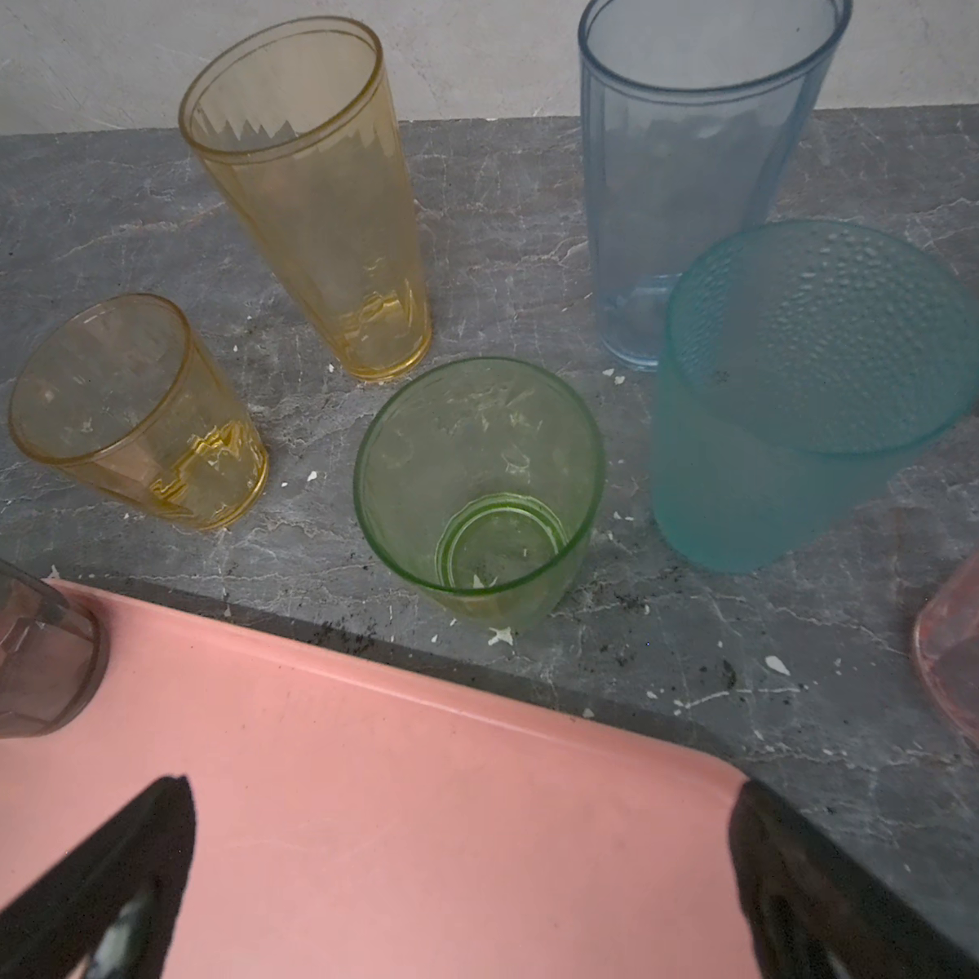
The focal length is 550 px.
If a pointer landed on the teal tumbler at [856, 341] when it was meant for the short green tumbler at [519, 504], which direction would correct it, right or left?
left
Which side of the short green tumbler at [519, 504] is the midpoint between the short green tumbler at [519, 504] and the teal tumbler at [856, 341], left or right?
right
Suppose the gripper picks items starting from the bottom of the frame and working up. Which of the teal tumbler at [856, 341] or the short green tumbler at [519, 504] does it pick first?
the short green tumbler
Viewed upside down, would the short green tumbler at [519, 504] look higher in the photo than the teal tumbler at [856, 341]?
yes
